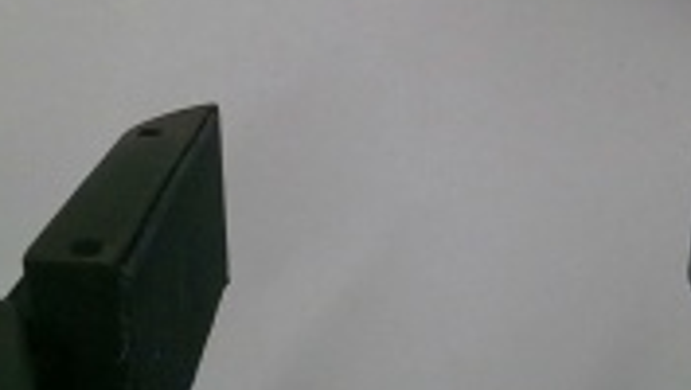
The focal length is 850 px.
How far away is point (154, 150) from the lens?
3.61 inches

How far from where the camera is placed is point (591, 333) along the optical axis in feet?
0.637

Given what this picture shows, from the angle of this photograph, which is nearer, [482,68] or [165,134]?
[165,134]

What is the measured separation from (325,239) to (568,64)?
0.088m

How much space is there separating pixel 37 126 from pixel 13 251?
0.029 m

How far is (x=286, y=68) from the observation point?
208 mm

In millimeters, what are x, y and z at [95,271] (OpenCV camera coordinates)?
(-20, 6, 71)

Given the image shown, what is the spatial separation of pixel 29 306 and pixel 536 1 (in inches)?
7.60

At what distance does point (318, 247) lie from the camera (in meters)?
0.189

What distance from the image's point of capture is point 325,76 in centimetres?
21.0

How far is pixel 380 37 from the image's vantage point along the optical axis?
0.219 m

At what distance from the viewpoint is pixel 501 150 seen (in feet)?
0.693

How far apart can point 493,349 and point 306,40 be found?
0.088 meters

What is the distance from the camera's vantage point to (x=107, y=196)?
8.2cm

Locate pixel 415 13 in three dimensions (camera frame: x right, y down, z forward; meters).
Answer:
(0.019, -0.049, 0.225)

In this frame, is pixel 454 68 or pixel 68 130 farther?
pixel 454 68

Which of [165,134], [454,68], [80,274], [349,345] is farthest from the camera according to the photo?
[454,68]

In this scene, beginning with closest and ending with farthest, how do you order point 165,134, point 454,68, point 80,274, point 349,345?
point 80,274 → point 165,134 → point 349,345 → point 454,68

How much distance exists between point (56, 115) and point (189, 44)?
36mm

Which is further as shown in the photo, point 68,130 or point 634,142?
point 634,142

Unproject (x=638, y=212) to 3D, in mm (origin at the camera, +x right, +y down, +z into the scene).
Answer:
(74, 4, 212)

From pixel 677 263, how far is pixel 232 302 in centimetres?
11.0

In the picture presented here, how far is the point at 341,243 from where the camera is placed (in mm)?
191
